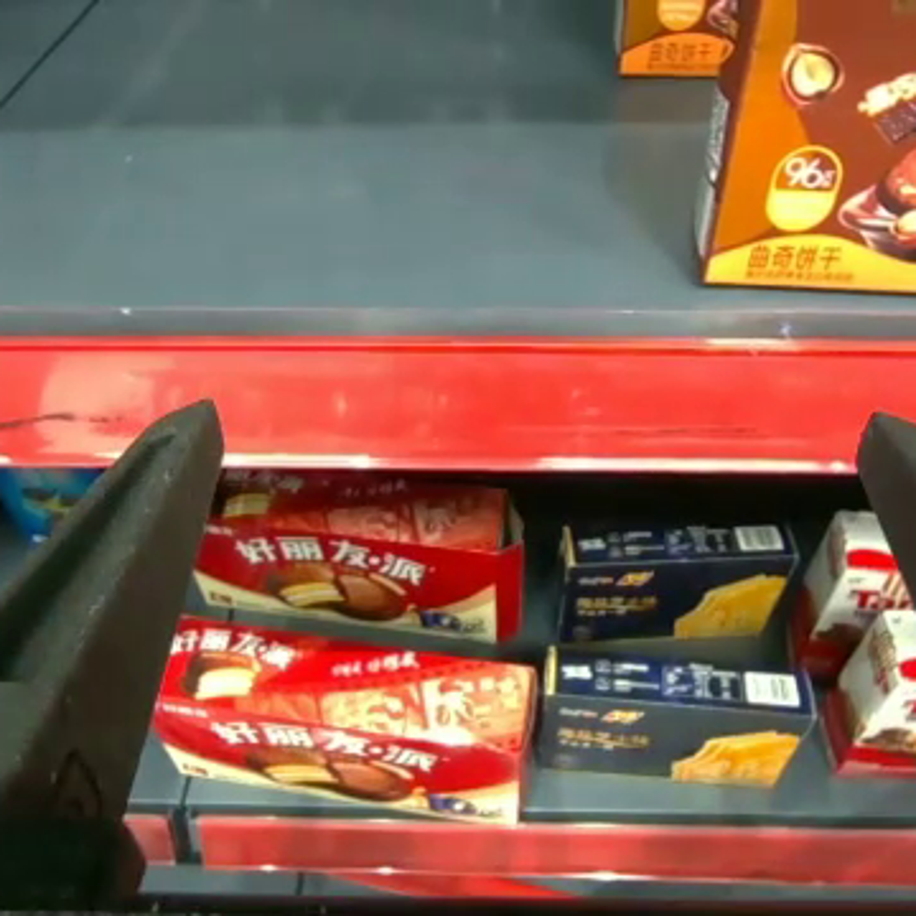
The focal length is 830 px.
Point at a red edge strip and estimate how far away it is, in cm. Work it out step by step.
Location: (438, 405)
Endpoints: (566, 469), (567, 342)
Size in pixels = sqrt((567 - 566)^2 + (469 - 342)^2) = 127 px
True size ≈ 4.1 cm
Depth = focal length * true size / size in pixels = 830 * 4.1 / 127 = 26.8 cm
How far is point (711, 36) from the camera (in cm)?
35.4
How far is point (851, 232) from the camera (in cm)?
23.7
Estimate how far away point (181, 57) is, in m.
0.392
